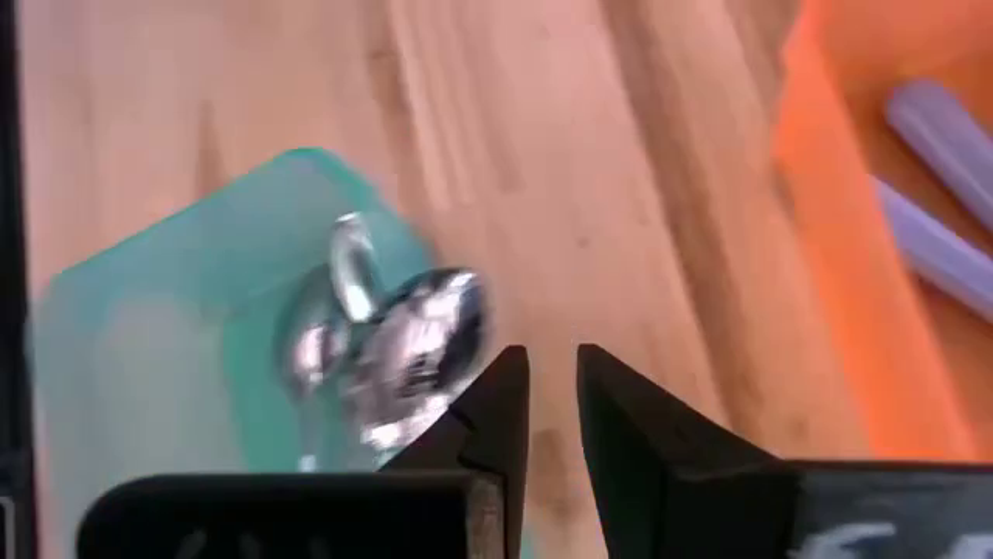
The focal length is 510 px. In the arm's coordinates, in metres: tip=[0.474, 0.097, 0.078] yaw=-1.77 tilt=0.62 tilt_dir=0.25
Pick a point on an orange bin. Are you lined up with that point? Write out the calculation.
Orange bin: at (866, 45)
Spot straight below the gripper: (598, 371)
Gap right in the image ≈ 0.089 m
Gap up in the image ≈ 0.101 m
Image right, in the arm's axes = (cos(yaw), sin(yaw)) = (cos(-1.77), sin(-1.77)) = (-0.198, -0.980)
Image up, in the arm's axes = (-sin(yaw), cos(yaw)) = (0.980, -0.198)
Move = gap right * image right + gap up * image up = 0.089 * (-0.198, -0.980) + 0.101 * (0.980, -0.198) = (0.081, -0.107) m
Target = tip + move = (0.474, 0.097) + (0.081, -0.107) = (0.555, -0.010) m
Distance to move = sqrt(0.081^2 + (-0.107)^2) = 0.134 m
Lined up (within 0.02 m)? 0.134 >= 0.02, so no
